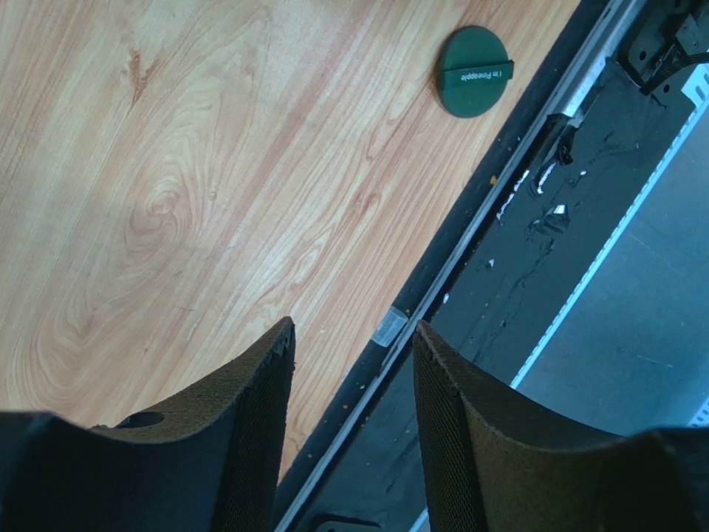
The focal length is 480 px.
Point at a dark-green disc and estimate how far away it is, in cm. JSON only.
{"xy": [475, 76], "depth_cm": 28.6}
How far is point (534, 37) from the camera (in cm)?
30.4
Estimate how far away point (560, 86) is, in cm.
33.8
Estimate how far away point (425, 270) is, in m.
0.349
